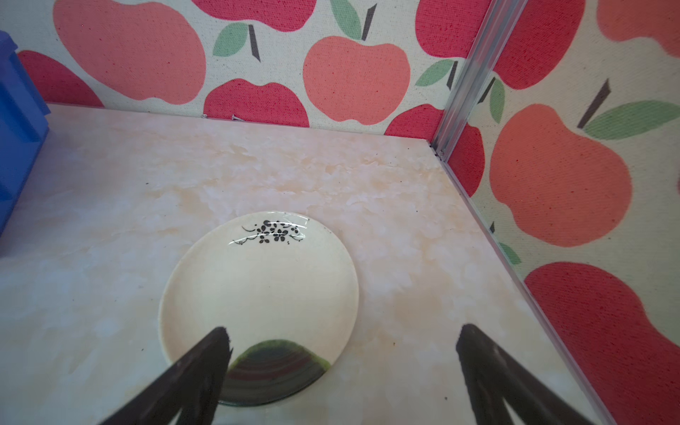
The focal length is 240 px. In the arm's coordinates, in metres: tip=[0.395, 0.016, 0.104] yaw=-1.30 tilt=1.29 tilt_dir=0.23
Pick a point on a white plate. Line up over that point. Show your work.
White plate: pixel (265, 278)
Going straight down, the gripper lands at: (318, 397)
Gap right in the picture ≈ -0.054 m
Gap up in the picture ≈ 0.082 m
Picture right, in the arm's axes = (cos(yaw), sin(yaw)) = (cos(-1.30), sin(-1.30)) = (0.267, -0.964)
Picture up, in the arm's axes = (-sin(yaw), cos(yaw)) = (0.964, 0.267)
Move = gap right × picture right + gap up × picture up = -0.054 × (0.267, -0.964) + 0.082 × (0.964, 0.267) = (0.065, 0.074) m
New position = tip + move = (0.395, 0.016) + (0.065, 0.074) = (0.460, 0.090) m
Distance to move = √(0.065² + 0.074²) = 0.098 m
Lined up already (within 0.02 m)? 0.098 ≥ 0.02, so no
